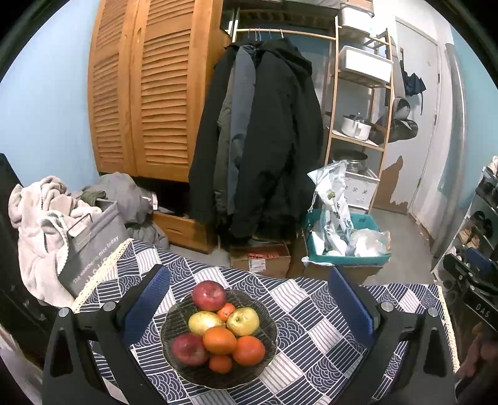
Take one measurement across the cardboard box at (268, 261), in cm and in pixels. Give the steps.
Physical span ≈ 27.7 cm
Opposite edges: (230, 261), (290, 261)
Span in pixels = 290 - 230 = 60 px
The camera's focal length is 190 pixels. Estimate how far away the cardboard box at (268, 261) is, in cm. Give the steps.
Depth = focal length · physical span / span in pixels = 190 · 27.7 / 60 = 87.7 cm
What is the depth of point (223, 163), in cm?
64.0
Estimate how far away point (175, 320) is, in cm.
37.8
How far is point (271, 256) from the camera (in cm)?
87.6
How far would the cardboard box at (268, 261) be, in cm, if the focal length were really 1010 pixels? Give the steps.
Depth = focal length · physical span / span in pixels = 1010 · 27.7 / 60 = 466.3 cm
